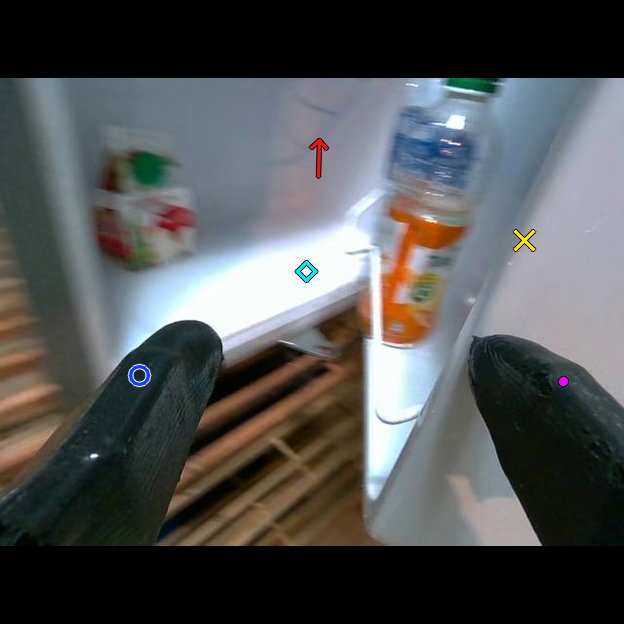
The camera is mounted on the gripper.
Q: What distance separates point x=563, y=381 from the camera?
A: Point x=563, y=381 is at a depth of 2.7 inches.
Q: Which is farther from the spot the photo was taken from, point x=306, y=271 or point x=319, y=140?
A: Of point x=306, y=271 and point x=319, y=140, the more distant from the viewpoint is point x=319, y=140.
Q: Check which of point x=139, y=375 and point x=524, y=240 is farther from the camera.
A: Between point x=139, y=375 and point x=524, y=240, the object deeper in the scene is point x=524, y=240.
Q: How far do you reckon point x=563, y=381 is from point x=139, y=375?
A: distance from point x=563, y=381 to point x=139, y=375 is roughly 2.9 inches
